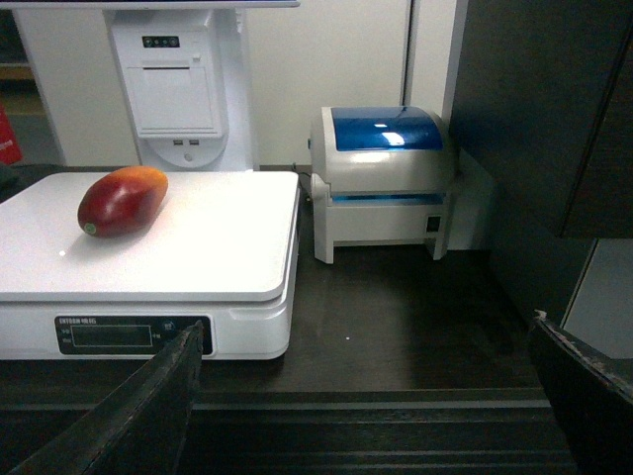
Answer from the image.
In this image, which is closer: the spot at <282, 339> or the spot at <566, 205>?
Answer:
The spot at <566, 205>.
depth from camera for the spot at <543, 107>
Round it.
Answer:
About 27 cm.
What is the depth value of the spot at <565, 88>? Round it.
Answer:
About 24 cm.
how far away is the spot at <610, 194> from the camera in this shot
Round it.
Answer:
About 23 cm.
